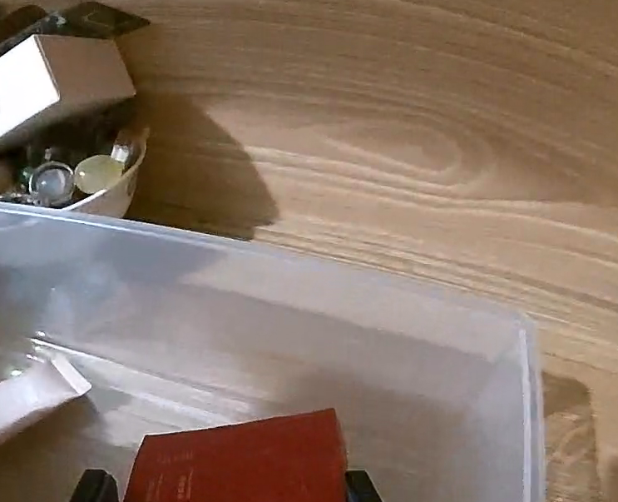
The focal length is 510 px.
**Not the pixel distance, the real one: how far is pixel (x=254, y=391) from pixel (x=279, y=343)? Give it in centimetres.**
roughly 3.1 centimetres

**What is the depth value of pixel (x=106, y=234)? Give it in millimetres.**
157 millimetres, roughly.

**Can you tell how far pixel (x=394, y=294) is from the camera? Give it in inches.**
The depth is 5.7 inches.

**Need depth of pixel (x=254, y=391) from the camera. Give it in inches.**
Pixel (x=254, y=391) sits about 7.5 inches away.

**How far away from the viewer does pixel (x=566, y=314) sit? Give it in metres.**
0.259 metres from the camera.

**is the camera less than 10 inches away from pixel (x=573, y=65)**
yes

